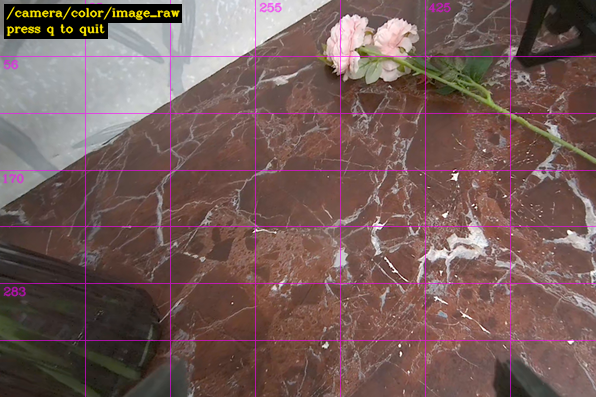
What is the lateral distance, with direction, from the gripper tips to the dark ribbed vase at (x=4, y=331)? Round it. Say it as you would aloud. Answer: left twenty-one centimetres
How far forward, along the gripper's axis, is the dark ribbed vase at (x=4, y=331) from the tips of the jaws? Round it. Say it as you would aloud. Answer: eight centimetres
